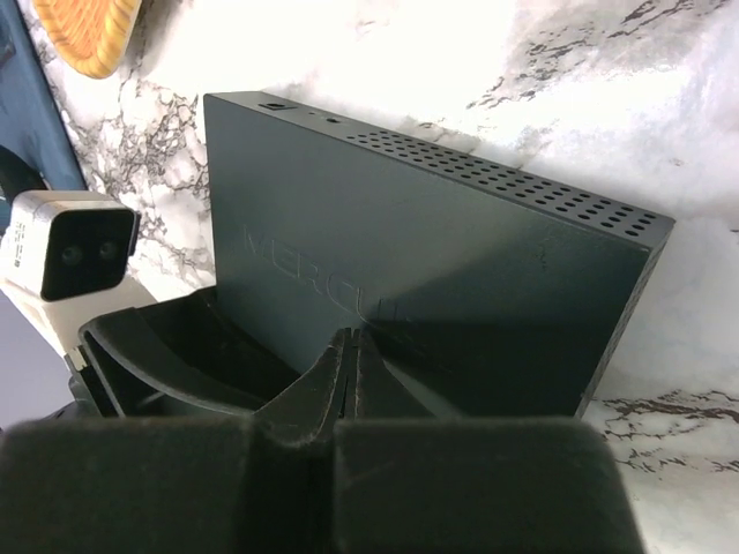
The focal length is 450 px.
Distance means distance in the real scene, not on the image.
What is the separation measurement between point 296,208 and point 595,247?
0.095 m

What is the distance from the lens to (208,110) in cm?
16.6

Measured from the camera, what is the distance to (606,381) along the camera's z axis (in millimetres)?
127

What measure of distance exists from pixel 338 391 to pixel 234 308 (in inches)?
5.13

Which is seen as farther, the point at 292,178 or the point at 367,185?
the point at 292,178

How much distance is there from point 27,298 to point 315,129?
146 millimetres

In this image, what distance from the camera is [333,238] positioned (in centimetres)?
14.4

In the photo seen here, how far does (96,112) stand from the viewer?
307 millimetres

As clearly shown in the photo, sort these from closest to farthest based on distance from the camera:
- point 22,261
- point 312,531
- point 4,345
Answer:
1. point 312,531
2. point 22,261
3. point 4,345

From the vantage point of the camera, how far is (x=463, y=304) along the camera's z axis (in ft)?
0.387

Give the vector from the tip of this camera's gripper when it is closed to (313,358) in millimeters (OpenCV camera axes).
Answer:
(-17, 11, 28)

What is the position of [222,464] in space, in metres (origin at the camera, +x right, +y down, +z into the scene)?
(-0.011, 0.013, 0.032)

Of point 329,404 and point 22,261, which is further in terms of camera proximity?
point 22,261

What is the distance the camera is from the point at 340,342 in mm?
129

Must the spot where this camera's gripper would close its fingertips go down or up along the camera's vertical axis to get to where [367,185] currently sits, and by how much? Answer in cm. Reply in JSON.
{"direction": "up", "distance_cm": 4.6}

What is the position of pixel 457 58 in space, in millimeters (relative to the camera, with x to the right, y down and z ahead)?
(24, -61, 125)

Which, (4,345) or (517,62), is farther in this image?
(4,345)

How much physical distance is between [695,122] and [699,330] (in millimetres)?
48

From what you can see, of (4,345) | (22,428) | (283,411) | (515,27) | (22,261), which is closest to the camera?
(22,428)

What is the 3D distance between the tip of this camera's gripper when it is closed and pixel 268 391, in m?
0.056

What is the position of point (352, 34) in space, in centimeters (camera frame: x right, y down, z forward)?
(-0.6, -7.9, 14.6)

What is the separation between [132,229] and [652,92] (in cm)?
20.6

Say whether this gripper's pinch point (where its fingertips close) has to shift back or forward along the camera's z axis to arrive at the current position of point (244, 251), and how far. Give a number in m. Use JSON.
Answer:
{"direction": "forward", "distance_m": 0.036}

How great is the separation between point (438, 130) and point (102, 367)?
0.155 meters

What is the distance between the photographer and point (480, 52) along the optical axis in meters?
0.120

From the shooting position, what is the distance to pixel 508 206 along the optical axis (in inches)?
3.96

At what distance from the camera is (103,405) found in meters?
0.186
